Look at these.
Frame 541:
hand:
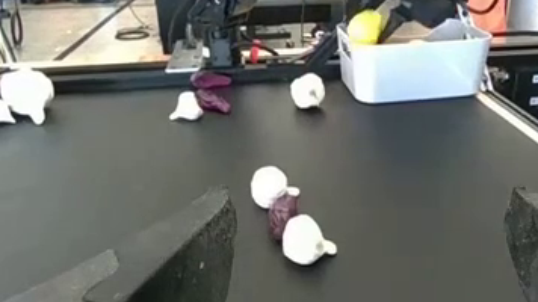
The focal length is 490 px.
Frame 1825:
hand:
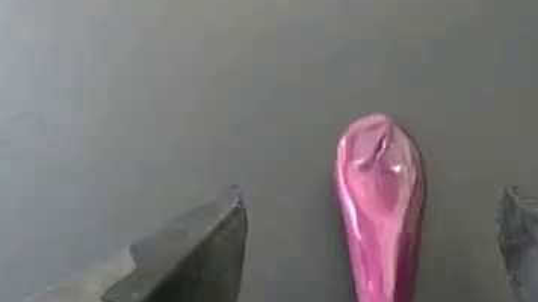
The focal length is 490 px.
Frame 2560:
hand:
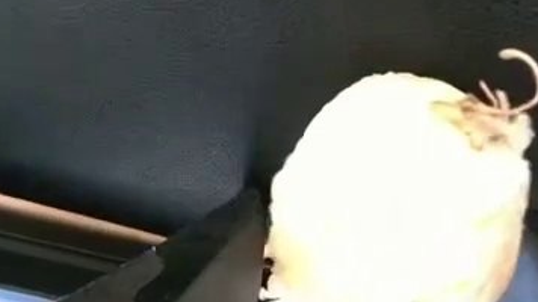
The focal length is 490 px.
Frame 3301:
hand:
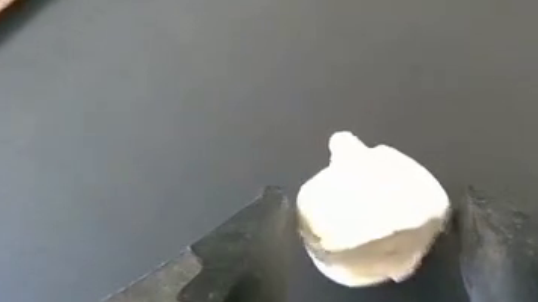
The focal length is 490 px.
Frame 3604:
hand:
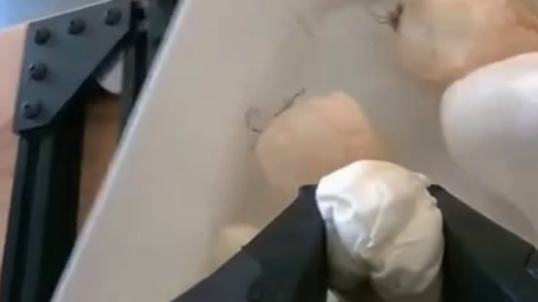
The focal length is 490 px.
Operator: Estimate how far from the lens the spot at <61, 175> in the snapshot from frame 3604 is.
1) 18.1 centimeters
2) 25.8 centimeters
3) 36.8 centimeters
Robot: 2
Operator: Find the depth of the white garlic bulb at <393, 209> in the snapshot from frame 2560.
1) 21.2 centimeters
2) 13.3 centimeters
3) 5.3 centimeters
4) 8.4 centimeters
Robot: 4
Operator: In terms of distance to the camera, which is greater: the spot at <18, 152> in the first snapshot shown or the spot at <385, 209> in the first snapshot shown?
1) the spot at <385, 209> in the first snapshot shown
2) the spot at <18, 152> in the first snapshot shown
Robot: 2
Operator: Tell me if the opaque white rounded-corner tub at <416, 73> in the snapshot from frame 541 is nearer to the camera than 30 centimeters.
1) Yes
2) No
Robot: 2
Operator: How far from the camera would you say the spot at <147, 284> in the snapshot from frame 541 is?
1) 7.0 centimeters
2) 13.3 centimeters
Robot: 1
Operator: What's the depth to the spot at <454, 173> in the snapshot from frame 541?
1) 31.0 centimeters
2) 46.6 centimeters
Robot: 2
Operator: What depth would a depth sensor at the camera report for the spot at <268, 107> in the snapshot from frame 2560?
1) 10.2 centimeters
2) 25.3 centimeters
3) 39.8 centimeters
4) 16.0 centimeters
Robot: 1
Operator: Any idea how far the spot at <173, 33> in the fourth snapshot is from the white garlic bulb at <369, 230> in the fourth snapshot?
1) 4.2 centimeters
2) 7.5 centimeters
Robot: 2
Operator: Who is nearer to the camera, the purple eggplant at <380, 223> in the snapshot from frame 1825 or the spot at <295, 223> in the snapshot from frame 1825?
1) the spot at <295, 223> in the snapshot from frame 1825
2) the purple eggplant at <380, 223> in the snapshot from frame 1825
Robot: 2
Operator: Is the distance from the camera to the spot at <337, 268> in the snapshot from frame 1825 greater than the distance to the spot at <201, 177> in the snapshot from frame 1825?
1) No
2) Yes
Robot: 1
